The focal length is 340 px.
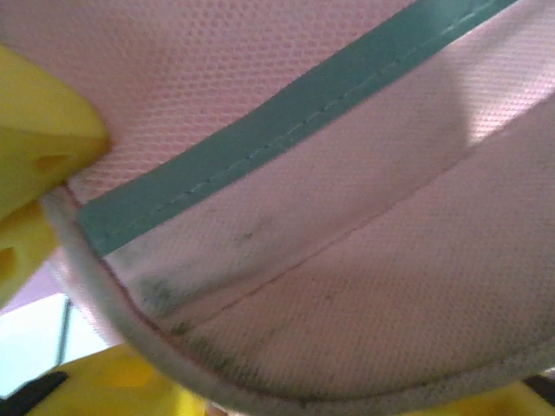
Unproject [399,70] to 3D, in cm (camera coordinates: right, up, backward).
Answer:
(2.5, 2.8, -6.9)

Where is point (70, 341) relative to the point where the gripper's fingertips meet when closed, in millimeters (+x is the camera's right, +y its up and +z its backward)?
(-111, -34, -86)

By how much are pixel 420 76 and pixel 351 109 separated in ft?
0.051

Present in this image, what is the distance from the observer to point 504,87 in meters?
0.070

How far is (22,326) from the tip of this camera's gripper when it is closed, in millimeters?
172

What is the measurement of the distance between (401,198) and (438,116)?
0.72 inches

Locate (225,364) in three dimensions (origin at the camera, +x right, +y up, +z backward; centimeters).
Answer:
(-1.0, -2.9, -6.5)

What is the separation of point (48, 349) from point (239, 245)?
0.574 ft

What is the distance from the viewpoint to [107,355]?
0.071 metres

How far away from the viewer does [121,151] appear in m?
0.068

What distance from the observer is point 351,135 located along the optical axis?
69 millimetres

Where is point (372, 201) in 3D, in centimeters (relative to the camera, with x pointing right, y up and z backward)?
(2.0, 0.2, -7.2)

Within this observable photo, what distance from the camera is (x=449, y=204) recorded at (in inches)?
2.77

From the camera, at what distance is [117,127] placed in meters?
0.068

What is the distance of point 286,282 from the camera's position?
2.77 inches

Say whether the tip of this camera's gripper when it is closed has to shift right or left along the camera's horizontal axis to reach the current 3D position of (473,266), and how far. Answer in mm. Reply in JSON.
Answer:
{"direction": "right", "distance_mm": 36}

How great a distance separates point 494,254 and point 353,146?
0.035 m

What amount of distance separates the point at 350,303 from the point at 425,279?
0.015 metres

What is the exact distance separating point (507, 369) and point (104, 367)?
7.6 centimetres

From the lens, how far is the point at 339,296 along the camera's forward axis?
0.068 meters

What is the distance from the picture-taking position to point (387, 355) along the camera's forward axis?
63 mm

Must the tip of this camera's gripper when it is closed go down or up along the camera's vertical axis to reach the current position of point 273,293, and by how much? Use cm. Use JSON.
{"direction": "up", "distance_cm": 1.8}
